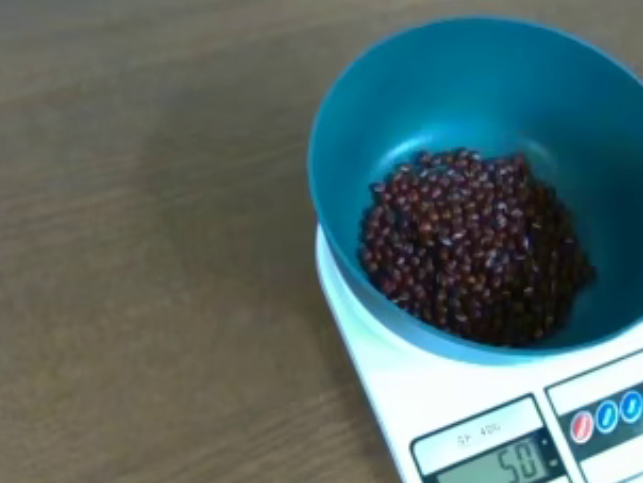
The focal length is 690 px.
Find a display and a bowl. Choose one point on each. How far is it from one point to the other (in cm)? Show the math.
Display: pixel (507, 469), depth ≈ 32.6 cm
Bowl: pixel (497, 86), depth ≈ 35.2 cm
Offset in the image plane ≈ 18.9 cm
Depth offset = 35.2 − 32.6 = 2.6 cm
Total distance = √(offset in the image plane² + depth offset²) = √(18.9² + 2.6²) = 19.1 cm
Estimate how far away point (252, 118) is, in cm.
42.0
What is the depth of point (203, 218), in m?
0.389
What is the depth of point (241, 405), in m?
0.346
